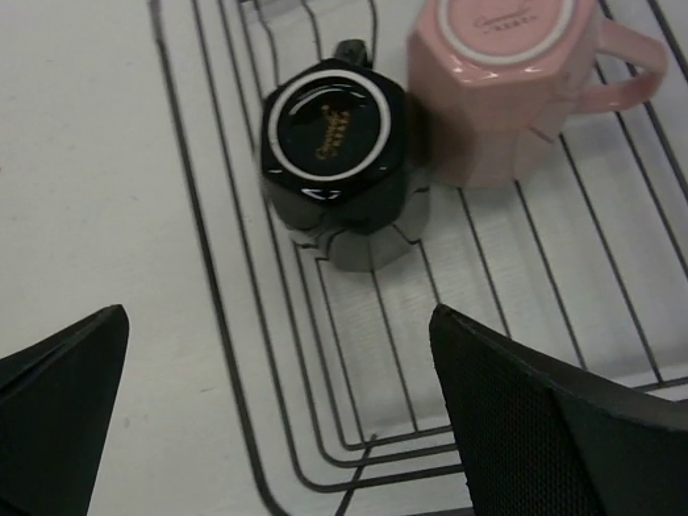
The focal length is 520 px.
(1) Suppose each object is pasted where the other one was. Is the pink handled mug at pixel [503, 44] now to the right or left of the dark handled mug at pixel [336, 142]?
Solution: left
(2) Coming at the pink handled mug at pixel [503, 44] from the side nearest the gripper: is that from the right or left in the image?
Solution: left
